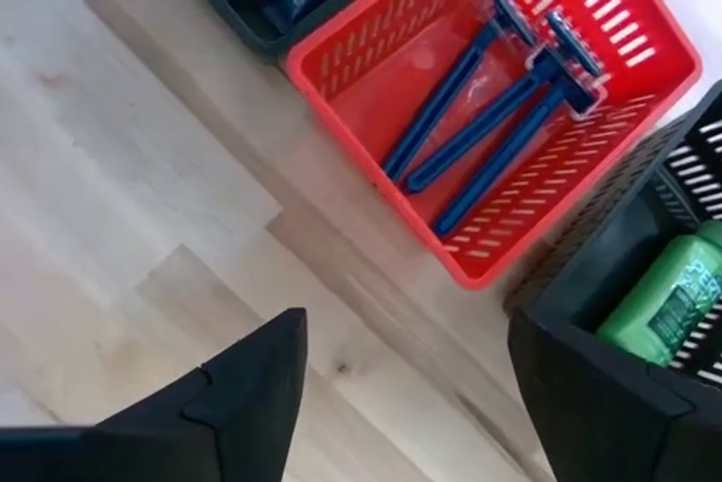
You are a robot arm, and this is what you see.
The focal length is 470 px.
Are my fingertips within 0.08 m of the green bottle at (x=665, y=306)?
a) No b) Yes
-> a
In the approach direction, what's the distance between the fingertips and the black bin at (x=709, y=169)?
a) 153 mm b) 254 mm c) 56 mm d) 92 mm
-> a
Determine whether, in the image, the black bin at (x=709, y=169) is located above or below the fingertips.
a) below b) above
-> b
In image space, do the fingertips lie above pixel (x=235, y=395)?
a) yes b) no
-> a
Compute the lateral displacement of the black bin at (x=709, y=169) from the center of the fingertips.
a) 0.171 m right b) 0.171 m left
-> a
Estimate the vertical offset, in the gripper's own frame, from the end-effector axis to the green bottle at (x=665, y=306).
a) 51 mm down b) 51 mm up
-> a
